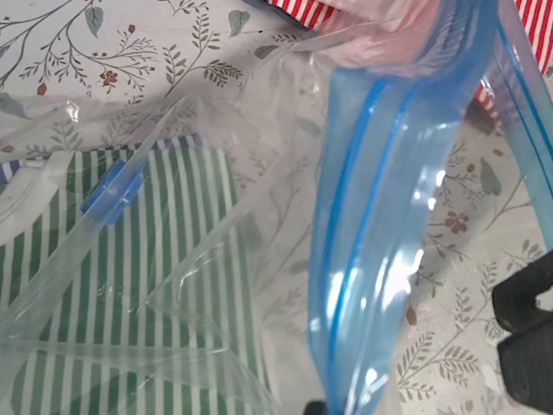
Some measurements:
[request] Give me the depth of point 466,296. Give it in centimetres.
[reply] It's 32.1 cm away.
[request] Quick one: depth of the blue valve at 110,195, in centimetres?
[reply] Roughly 31.9 cm from the viewpoint.
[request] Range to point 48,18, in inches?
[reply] That's 15.6 in.
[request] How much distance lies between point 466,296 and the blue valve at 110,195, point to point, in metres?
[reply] Estimated: 0.249 m.
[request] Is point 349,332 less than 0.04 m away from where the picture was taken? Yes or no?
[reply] no
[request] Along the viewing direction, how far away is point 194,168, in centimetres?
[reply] Depth: 32.7 cm.
